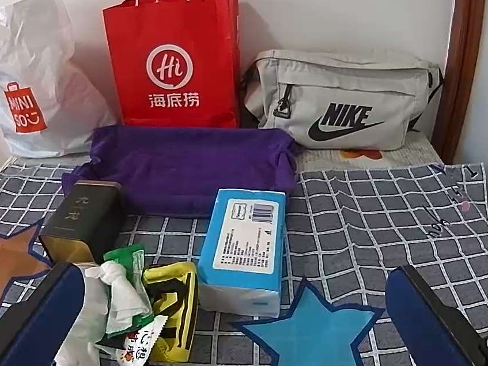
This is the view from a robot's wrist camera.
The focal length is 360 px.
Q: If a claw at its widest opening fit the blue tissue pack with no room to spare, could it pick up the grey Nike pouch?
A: No
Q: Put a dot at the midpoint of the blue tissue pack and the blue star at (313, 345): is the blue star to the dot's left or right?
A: Right
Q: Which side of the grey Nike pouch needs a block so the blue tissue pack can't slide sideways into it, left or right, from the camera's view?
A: Left
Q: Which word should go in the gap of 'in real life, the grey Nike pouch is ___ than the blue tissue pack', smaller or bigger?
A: Bigger
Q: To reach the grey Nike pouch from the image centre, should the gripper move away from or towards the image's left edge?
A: Away from
